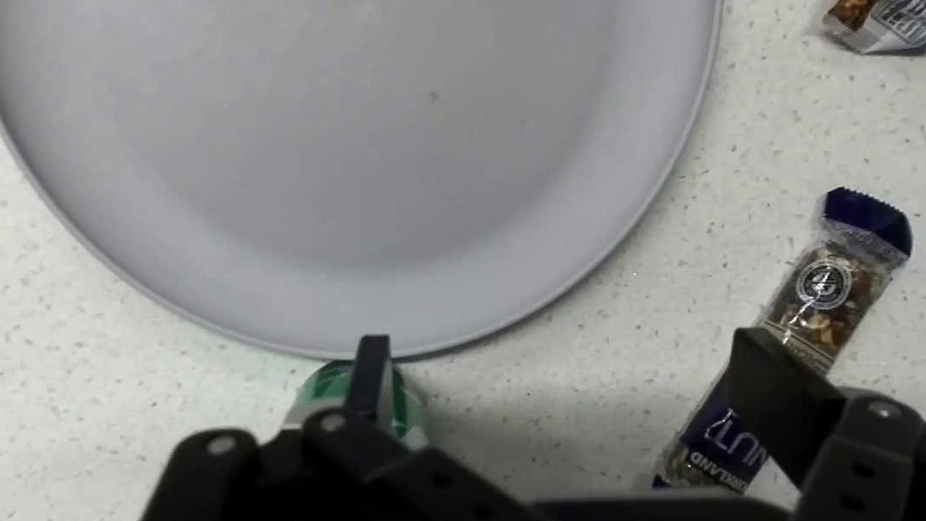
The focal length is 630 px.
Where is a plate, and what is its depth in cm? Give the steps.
Pixel: (351, 158)
Endpoints: (26, 170), (668, 170)
Apparent size = 668 - 26 = 642 px
Real size: about 23.8 cm
Depth = focal length * real size / apparent size = 630 * 23.8 / 642 = 23.4 cm
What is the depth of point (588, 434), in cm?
27.5
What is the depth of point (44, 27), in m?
0.222
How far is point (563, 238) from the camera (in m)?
0.251
